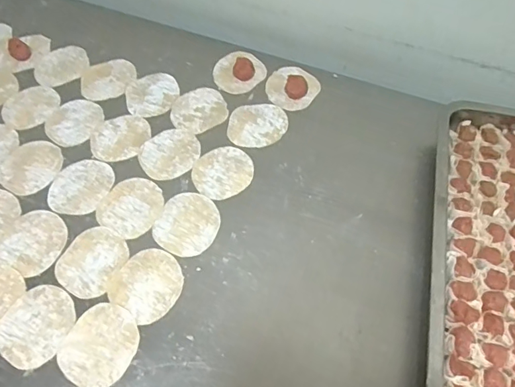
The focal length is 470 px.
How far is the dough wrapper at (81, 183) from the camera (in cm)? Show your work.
Opposite edges: (49, 187), (112, 187)
Physical size ≈ 8.2 cm
Apparent size = 112 − 49 = 63 px
Distance = focal length × physical size / apparent size = 470 × 8.2 / 63 = 61.2 cm
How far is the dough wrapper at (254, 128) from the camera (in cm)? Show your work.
Opposite edges: (227, 126), (288, 126)
Physical size ≈ 8.7 cm
Apparent size = 288 − 227 = 61 px
Distance = focal length × physical size / apparent size = 470 × 8.7 / 61 = 67.0 cm
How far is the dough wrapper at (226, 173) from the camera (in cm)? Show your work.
Opposite edges: (191, 173), (253, 173)
Physical size ≈ 8.3 cm
Apparent size = 253 − 191 = 62 px
Distance = focal length × physical size / apparent size = 470 × 8.3 / 62 = 62.9 cm
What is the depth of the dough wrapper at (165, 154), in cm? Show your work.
Opposite edges: (137, 154), (200, 154)
Physical size ≈ 8.6 cm
Apparent size = 200 − 137 = 63 px
Distance = focal length × physical size / apparent size = 470 × 8.6 / 63 = 64.2 cm
